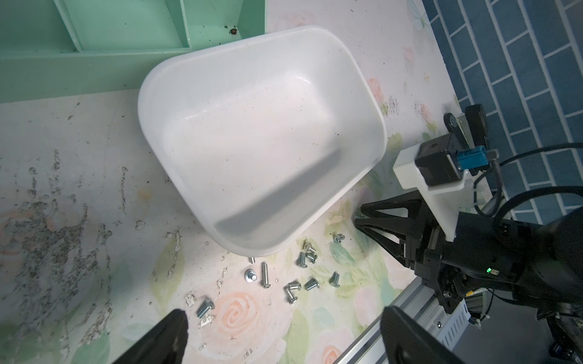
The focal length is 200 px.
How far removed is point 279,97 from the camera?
0.876ft

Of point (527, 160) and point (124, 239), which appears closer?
point (124, 239)

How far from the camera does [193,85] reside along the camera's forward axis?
0.185m

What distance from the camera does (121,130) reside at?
0.186m

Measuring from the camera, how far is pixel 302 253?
25.0 centimetres

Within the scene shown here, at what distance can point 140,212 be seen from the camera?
183mm

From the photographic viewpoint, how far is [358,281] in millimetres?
286

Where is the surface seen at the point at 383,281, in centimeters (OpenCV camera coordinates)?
(14.8, 12.5, 30.8)

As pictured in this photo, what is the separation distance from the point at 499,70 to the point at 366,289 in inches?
23.84

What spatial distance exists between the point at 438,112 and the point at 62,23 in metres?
0.613

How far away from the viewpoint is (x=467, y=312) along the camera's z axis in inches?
15.28

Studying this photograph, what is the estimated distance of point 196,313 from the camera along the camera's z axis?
19.2cm

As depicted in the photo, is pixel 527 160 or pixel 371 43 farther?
pixel 527 160

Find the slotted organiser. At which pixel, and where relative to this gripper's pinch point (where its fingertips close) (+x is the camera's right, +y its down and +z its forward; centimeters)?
(126, 28), offset (-13.8, -18.4, 8.1)

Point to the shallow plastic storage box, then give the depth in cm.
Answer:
[253, 142], 24.1 cm

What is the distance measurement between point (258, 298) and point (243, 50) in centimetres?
23.2

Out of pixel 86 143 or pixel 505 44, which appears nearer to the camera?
pixel 86 143

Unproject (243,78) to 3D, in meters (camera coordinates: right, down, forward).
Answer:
(-0.047, -0.119, 0.226)

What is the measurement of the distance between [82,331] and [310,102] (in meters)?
0.321
